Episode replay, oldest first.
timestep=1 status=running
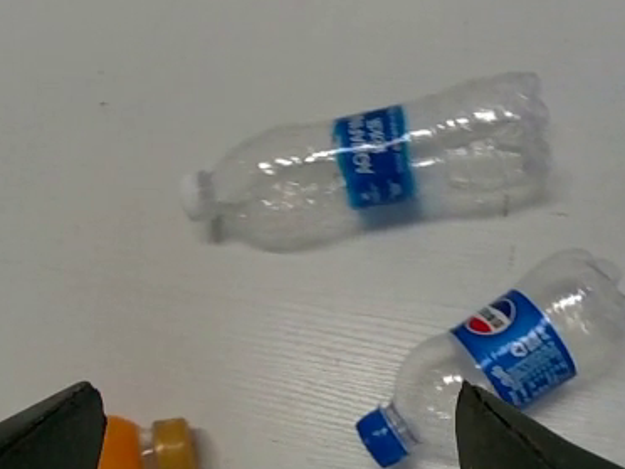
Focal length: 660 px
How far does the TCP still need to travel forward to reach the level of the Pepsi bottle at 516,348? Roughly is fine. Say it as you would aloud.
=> five inches
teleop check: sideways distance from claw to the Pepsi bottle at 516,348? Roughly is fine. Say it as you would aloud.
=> four inches to the right
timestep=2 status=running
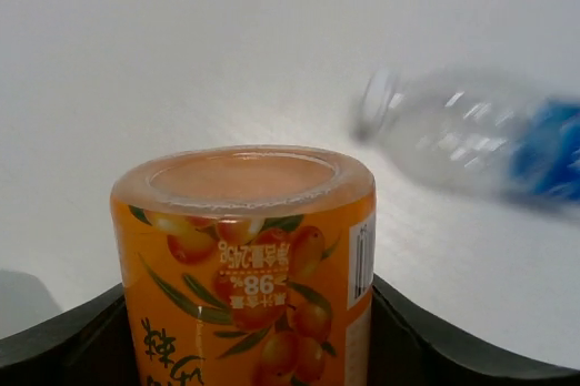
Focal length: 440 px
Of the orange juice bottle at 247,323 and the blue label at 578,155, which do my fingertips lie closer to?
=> the orange juice bottle
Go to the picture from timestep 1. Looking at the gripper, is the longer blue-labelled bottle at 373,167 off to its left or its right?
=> right
